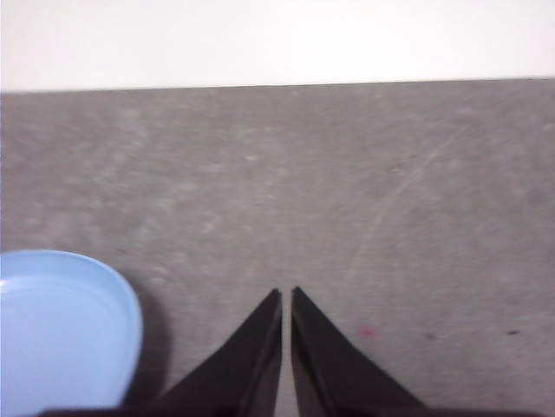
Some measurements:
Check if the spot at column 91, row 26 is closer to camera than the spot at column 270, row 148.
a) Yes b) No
b
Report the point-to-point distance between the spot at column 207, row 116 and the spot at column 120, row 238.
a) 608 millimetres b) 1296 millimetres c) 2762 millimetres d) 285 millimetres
d
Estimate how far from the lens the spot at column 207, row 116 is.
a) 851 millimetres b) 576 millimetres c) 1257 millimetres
b
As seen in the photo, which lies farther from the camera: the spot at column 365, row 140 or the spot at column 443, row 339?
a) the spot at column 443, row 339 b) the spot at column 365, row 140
b
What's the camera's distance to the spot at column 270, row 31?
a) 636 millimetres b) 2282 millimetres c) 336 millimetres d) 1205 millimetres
a
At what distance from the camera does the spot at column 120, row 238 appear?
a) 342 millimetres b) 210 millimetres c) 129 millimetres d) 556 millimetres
a
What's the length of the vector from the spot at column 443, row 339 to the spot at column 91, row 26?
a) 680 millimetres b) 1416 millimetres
a
